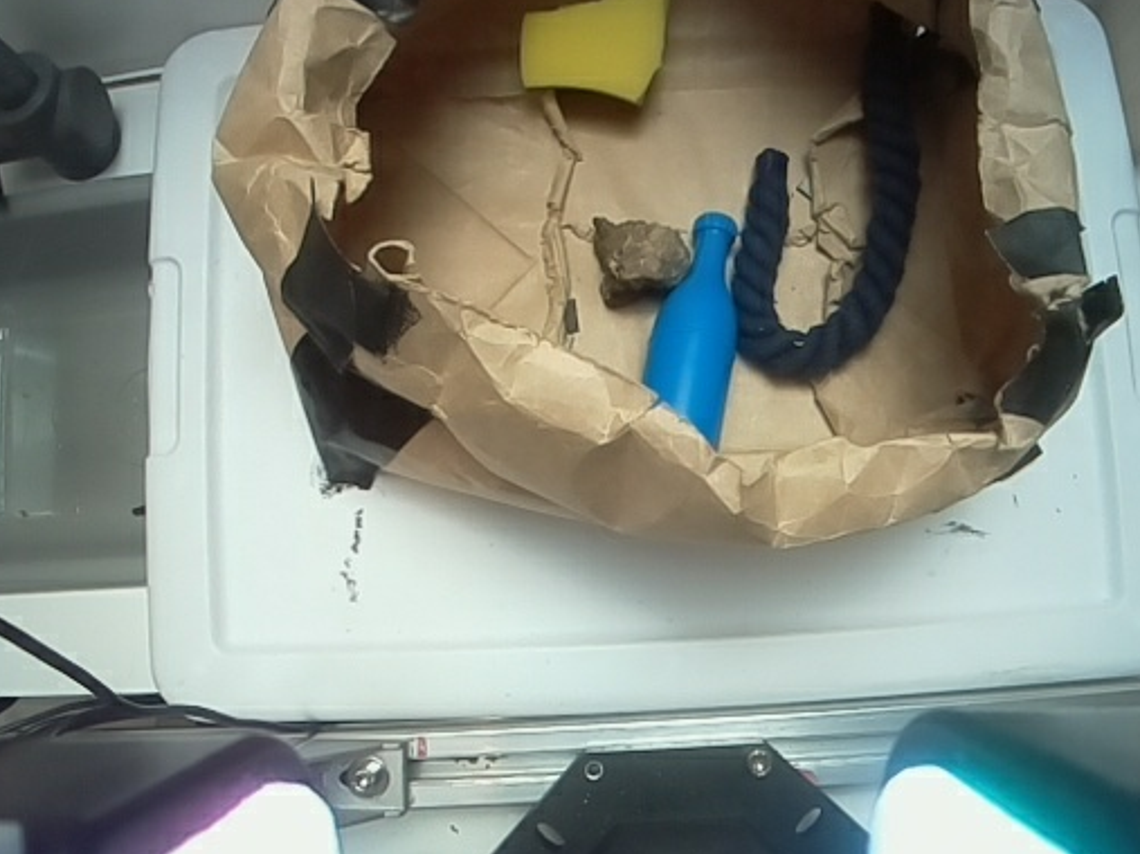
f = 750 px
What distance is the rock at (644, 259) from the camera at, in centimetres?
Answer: Its depth is about 27.9 centimetres.
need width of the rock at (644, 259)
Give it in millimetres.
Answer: 34 millimetres or so.
